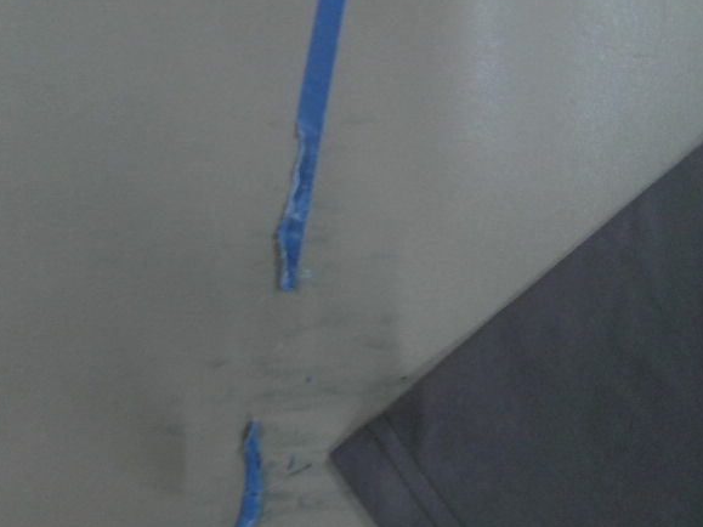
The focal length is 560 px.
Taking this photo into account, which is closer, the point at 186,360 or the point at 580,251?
the point at 186,360

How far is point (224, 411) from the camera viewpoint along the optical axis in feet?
0.613

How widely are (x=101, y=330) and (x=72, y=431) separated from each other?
0.108ft

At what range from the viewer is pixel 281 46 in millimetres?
205

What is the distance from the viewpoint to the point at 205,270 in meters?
0.192

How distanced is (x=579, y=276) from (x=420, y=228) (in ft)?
0.204

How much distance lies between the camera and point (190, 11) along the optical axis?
0.202 m

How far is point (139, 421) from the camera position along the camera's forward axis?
0.599 feet

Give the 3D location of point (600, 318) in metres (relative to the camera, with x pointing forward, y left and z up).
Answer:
(0.209, -0.091, -0.020)

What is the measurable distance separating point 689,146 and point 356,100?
132mm

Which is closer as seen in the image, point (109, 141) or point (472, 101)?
point (109, 141)

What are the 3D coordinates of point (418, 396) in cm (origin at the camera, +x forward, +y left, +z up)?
(19.6, -2.3, -4.6)

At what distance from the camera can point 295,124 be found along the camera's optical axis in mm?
202

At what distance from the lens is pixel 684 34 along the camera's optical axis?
22.9 cm

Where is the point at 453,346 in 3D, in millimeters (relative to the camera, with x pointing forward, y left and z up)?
(201, -36, -29)

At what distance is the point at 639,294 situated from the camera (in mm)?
212

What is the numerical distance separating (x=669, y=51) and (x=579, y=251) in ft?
0.303

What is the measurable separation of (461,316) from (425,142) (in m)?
0.065

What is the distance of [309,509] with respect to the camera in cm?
18.7

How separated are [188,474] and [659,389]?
169mm
